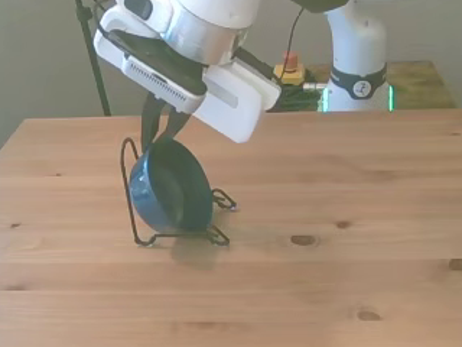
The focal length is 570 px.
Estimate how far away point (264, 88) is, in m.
0.582
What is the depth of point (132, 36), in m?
0.590
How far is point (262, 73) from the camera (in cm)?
57.2
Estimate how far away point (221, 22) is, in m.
0.522
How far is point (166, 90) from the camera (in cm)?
60.9
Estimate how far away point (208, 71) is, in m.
0.578
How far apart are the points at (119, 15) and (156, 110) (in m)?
0.116
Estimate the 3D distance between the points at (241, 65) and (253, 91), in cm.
3.0
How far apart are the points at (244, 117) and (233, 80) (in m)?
0.043
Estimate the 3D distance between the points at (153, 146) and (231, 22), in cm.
21.0
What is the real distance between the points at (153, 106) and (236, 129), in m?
0.103
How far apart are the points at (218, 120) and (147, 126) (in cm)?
10.0
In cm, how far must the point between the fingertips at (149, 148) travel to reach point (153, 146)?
2.1
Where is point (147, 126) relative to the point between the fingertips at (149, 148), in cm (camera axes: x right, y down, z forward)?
0.6, -2.5, -3.3
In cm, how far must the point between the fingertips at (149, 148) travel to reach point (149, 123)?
4.6
